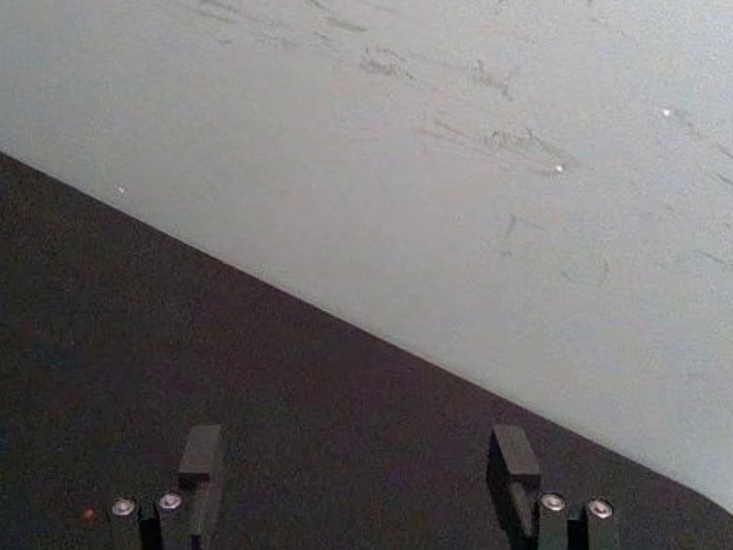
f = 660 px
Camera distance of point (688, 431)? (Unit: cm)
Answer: Around 43.5 cm
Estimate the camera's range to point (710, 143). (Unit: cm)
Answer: Around 36.3 cm
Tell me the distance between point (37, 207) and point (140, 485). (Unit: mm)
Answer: Around 215 mm
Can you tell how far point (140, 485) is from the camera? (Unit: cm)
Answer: Around 29.5 cm
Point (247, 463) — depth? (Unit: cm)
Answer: Around 32.4 cm
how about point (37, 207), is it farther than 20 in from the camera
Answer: No
